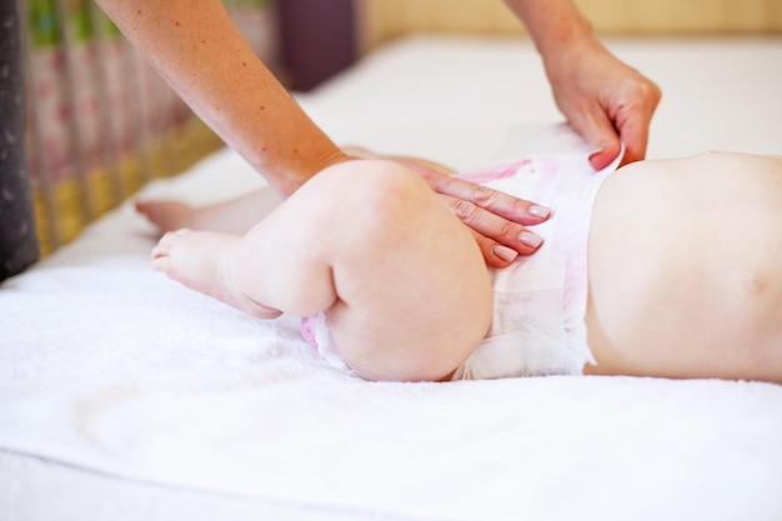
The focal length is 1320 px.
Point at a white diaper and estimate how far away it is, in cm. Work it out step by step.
Location: (531, 279)
Endpoints: (461, 379), (616, 159)
Apparent size = √((616 - 461)² + (379 - 159)²) = 269 px
Actual size ≈ 19.0 cm
Depth = focal length · actual size / apparent size = 1320 · 19.0 / 269 = 93.2 cm
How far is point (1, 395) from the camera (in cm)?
88.7
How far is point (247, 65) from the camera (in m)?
0.990
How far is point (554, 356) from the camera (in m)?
0.925
